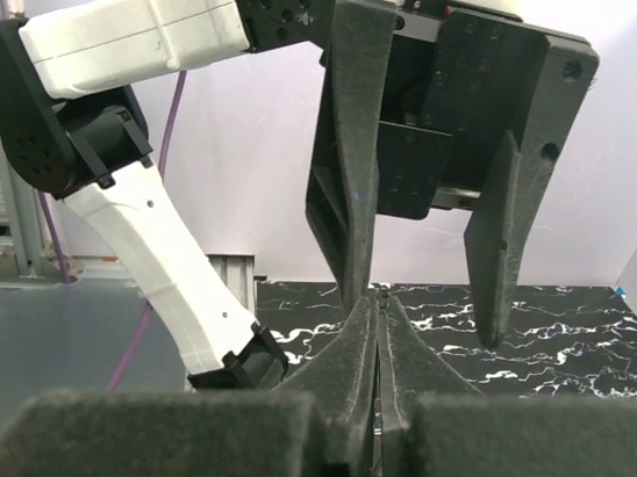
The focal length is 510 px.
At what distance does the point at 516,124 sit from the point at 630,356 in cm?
77.4

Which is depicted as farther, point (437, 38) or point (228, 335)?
point (228, 335)

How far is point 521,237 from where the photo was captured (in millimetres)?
190

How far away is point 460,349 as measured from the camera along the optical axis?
0.74 m

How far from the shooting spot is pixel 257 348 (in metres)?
0.50

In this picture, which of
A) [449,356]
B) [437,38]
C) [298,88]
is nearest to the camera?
[437,38]

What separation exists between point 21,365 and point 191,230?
27.9 cm

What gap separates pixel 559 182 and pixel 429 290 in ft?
0.95

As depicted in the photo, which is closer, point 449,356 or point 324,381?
point 324,381

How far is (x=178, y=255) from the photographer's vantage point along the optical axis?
458 millimetres

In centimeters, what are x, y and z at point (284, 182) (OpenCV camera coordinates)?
(-4.8, -8.3, 76.3)

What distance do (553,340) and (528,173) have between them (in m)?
0.70

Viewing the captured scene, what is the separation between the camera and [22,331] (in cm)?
66.3

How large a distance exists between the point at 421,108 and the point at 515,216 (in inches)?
2.33

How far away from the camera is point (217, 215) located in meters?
0.79

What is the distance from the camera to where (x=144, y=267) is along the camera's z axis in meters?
0.45

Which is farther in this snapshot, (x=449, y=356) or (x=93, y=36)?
(x=449, y=356)

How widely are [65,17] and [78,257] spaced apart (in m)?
0.49

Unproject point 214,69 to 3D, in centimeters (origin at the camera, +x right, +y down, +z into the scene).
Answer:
(-12.9, -21.4, 65.9)

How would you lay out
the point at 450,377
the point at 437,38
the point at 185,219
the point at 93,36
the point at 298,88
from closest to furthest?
the point at 450,377
the point at 437,38
the point at 93,36
the point at 298,88
the point at 185,219

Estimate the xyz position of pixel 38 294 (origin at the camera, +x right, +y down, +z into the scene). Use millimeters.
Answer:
(-368, 74, 718)

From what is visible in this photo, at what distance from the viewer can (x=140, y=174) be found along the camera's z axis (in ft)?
1.47

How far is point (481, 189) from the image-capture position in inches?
8.79
